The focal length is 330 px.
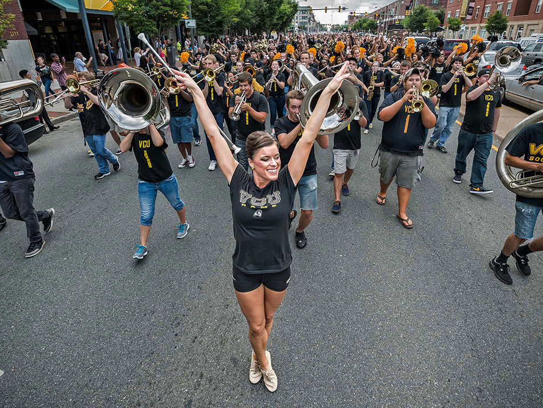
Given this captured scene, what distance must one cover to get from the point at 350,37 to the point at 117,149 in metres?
18.9

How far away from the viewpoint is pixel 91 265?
4253mm

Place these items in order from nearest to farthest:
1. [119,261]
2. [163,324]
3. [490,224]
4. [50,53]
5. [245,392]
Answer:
[245,392], [163,324], [119,261], [490,224], [50,53]

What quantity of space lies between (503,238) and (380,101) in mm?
11211

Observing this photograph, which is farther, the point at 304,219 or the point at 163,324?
the point at 304,219

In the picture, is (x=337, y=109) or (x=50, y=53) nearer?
(x=337, y=109)

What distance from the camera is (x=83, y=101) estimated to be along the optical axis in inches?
264

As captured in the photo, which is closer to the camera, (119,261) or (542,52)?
(119,261)

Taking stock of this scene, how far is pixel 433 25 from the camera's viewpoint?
2112 inches

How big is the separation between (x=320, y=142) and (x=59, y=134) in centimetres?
924

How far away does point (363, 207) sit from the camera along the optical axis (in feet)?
18.6

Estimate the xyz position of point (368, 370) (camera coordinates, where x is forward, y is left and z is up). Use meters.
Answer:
(2.89, -0.84, -1.45)

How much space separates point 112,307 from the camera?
11.8 feet

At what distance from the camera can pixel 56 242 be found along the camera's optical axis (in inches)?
187

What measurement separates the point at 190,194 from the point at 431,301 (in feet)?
14.1

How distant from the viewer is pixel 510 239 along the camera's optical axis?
3832 mm

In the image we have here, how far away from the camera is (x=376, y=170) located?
727cm

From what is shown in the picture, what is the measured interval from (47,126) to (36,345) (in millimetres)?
9676

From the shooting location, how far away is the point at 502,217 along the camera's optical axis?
5.31 m

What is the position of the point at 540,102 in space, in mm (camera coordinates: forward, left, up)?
(10954, -8828, 3337)

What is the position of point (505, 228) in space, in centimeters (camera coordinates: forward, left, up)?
(501, -352, -37)

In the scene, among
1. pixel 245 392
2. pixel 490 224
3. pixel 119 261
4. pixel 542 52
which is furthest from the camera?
pixel 542 52

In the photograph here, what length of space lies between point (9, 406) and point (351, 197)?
523cm
